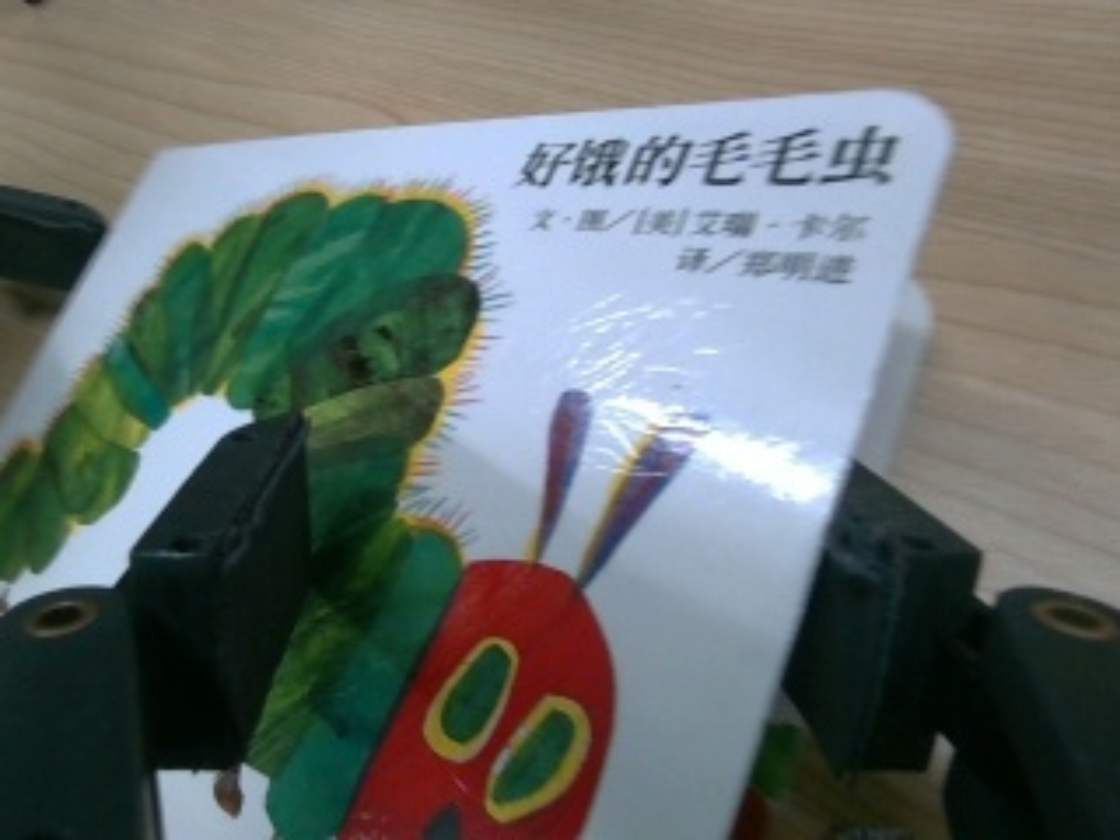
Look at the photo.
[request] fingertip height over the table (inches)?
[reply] 1.0 inches
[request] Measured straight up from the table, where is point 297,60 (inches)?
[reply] 0.0 inches
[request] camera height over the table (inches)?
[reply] 5.0 inches
